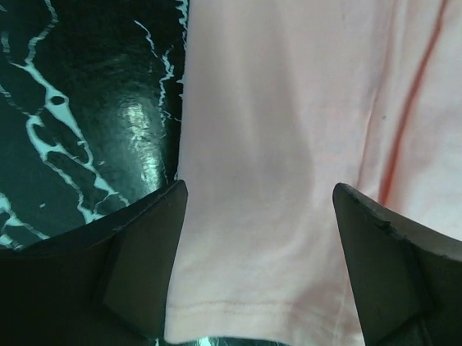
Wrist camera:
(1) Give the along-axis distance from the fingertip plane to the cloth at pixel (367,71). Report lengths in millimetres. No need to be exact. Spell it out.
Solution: Sixty-eight millimetres
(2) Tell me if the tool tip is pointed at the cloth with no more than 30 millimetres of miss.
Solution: No
